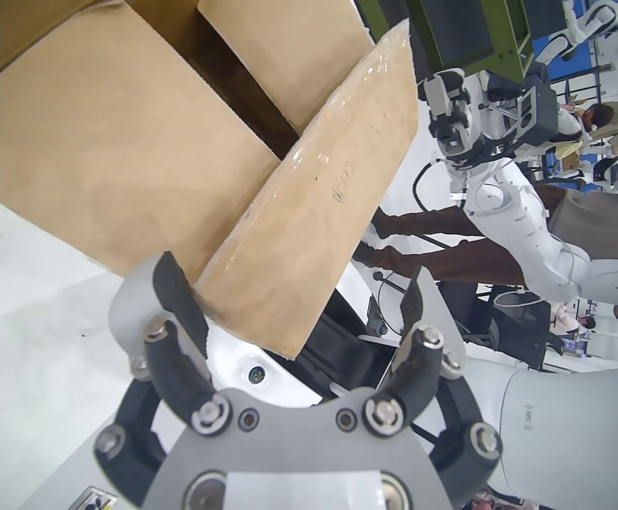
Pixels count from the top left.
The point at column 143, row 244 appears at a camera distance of 12.8 cm.
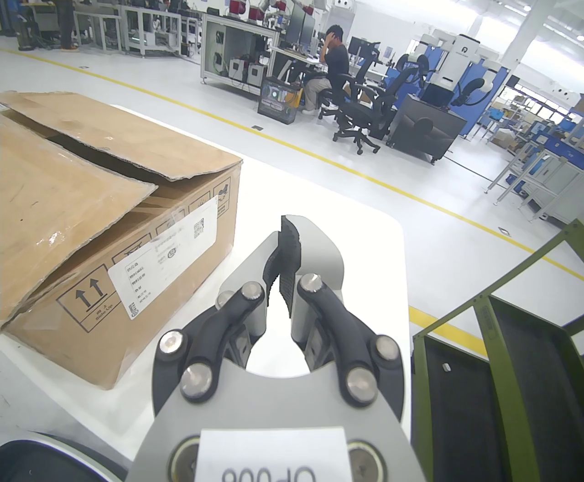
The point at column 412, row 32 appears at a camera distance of 426.7 cm.
